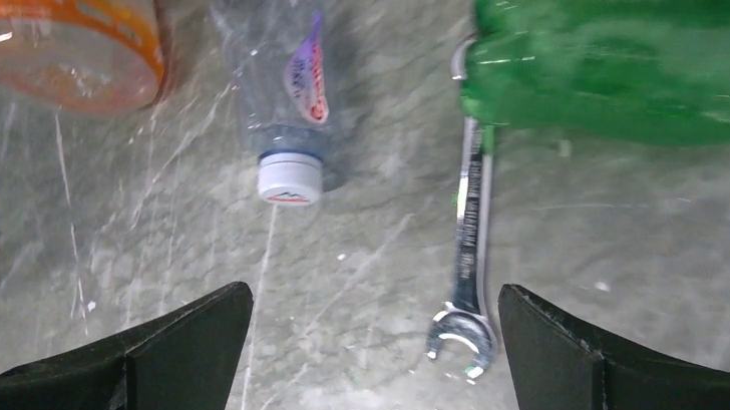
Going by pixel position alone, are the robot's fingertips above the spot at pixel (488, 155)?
Nope.
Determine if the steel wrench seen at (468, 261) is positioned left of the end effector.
Nope.
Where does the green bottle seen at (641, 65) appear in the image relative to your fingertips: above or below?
Above.
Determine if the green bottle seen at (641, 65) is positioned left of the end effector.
Nope.
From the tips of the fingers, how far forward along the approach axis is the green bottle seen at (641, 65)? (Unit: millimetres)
64
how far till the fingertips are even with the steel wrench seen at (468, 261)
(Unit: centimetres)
5.1
